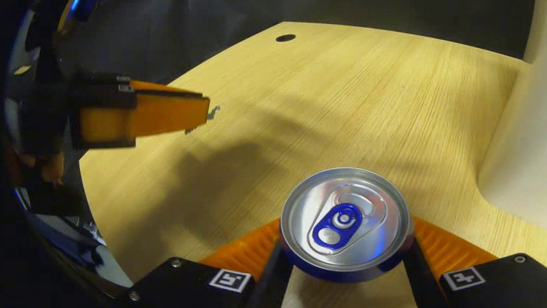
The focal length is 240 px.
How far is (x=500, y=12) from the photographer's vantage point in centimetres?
20.1

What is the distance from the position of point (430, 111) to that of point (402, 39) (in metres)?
0.269

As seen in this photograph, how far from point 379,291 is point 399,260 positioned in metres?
0.108

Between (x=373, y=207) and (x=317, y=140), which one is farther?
(x=317, y=140)

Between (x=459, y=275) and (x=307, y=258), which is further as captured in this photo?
(x=307, y=258)

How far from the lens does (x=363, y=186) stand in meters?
0.107

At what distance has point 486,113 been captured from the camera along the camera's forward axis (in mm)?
225

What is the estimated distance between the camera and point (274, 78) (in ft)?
1.372

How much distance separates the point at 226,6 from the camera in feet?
1.877

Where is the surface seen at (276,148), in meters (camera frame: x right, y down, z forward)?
(0.004, -0.008, 0.303)

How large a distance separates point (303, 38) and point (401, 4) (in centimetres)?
25.9

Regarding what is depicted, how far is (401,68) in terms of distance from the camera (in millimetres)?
339

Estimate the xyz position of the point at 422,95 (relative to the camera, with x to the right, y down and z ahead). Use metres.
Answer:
(0.221, -0.098, 0.287)

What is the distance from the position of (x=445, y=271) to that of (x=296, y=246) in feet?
0.225

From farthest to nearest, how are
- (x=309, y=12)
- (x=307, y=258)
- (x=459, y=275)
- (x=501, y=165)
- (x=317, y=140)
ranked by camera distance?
(x=309, y=12) > (x=317, y=140) > (x=501, y=165) > (x=307, y=258) > (x=459, y=275)

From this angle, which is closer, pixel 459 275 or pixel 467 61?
pixel 459 275

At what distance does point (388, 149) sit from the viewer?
25.0 centimetres

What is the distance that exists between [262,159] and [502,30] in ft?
1.808

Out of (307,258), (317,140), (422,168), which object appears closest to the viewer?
(307,258)

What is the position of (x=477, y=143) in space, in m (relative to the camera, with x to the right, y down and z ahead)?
(0.248, -0.004, 0.207)

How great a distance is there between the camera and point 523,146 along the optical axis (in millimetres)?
102

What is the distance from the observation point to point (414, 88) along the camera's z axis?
0.299 meters

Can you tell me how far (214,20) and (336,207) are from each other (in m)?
0.752
